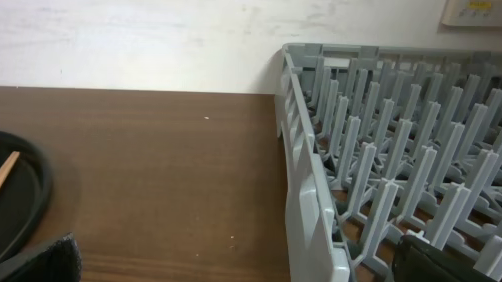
### Does the dishwasher rack at (413,173) show up to the right of the hand in the frame? Write 1 for yes and 0 for no.
1

### Would the fingertips go beyond being level with the dishwasher rack at (413,173) if the gripper moved 11cm the way it points? Write 1 for yes and 0 for no.
0

